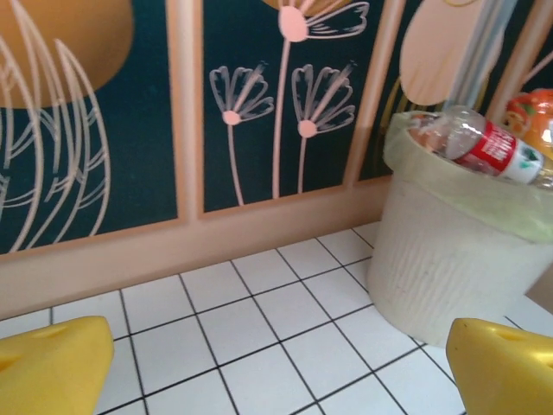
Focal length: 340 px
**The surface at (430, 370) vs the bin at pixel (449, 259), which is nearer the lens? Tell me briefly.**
The closer one is the bin at pixel (449, 259).

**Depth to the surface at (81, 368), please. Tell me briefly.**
It's roughly 3.2 inches from the lens.

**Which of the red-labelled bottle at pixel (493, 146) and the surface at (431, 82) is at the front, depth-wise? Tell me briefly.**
Looks like the red-labelled bottle at pixel (493, 146).

